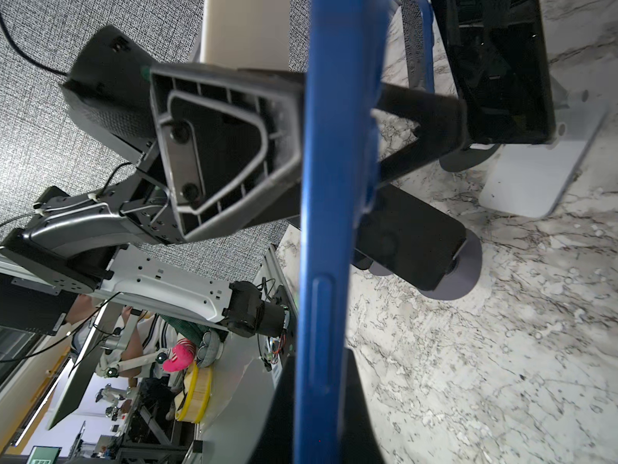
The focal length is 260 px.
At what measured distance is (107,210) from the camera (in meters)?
0.271

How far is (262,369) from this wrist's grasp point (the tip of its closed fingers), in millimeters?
557

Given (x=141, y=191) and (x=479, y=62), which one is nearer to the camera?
(x=479, y=62)

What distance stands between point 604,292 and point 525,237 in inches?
2.56

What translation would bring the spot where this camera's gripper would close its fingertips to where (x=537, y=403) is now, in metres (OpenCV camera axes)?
(0.175, 0.073, 0.109)

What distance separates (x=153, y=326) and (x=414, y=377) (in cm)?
149.8

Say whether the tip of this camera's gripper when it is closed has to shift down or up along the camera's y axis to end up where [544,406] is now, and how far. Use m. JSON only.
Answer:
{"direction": "down", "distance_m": 0.073}

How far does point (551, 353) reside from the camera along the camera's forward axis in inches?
8.12

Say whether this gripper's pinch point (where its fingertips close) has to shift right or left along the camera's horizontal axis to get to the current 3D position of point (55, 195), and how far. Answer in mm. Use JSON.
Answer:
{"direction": "left", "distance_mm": 368}

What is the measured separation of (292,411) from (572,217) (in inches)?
10.88

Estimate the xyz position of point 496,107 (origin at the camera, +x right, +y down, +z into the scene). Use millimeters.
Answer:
(164, -103, 228)

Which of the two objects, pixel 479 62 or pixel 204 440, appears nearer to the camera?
pixel 479 62

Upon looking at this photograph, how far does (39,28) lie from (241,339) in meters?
0.836

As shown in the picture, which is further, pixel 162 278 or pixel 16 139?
pixel 16 139

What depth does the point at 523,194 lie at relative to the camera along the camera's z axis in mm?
253

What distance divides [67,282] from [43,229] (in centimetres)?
8.0

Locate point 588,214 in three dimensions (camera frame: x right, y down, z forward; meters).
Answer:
(0.224, -0.013, 0.214)

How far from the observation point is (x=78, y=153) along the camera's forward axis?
61.7 centimetres

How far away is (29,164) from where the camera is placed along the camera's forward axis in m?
0.599

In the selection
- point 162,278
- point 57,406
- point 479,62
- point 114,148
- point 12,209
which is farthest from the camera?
point 57,406

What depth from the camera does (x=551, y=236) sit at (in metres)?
0.230

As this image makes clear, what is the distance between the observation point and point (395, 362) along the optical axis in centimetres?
31.7

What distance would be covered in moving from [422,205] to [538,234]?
10.0cm

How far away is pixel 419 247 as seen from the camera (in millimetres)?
255

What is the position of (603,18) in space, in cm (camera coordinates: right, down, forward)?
(28.6, -19.4, 25.4)

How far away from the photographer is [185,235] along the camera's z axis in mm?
109

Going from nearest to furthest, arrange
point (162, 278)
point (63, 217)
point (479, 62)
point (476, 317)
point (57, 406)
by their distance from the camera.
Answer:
1. point (479, 62)
2. point (476, 317)
3. point (63, 217)
4. point (162, 278)
5. point (57, 406)
